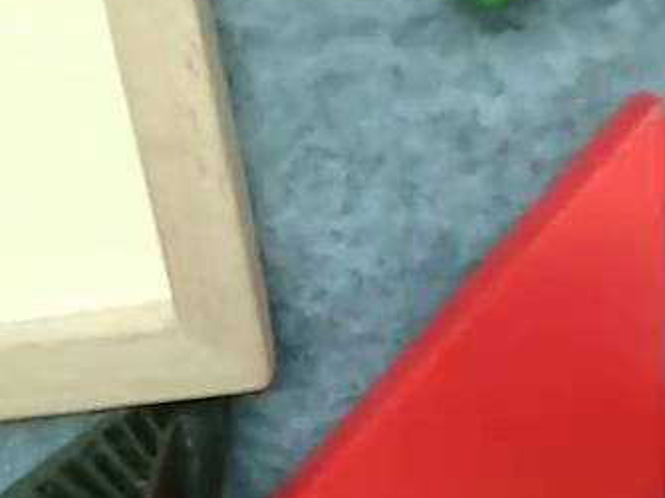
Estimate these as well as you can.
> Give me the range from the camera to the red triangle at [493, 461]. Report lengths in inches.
The depth is 4.3 inches.
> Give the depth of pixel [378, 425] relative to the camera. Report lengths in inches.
Maybe 4.2 inches.
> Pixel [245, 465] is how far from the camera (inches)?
4.8 inches.
